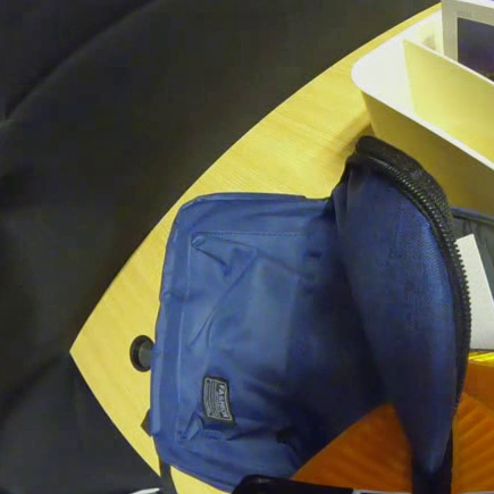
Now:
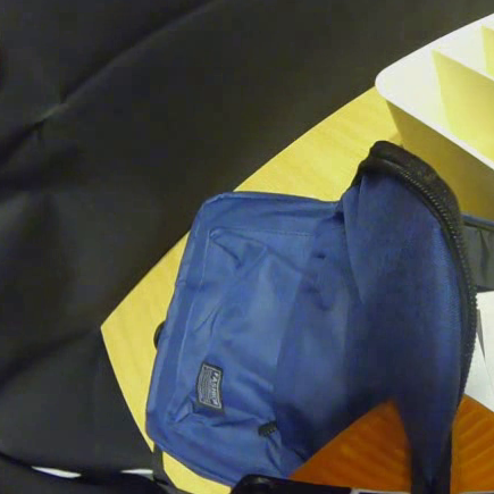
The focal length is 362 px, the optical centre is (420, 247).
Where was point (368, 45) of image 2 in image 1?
[321, 31]
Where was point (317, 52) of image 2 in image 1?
[272, 40]
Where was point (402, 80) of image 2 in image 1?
[374, 69]
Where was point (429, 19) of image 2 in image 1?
[381, 2]
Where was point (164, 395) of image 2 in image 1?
[168, 414]
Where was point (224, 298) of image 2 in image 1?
[216, 307]
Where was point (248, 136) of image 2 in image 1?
[202, 132]
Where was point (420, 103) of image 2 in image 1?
[392, 92]
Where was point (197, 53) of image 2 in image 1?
[152, 48]
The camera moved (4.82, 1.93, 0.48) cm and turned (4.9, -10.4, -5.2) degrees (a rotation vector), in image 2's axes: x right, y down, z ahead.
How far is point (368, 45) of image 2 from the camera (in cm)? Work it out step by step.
Match in image 1: (321, 31)
Lens distortion: too large to triangulate
Depth ≈ 47.8 cm
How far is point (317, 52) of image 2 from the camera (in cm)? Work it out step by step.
Match in image 1: (272, 40)
Lens distortion: too large to triangulate
Depth ≈ 42.6 cm
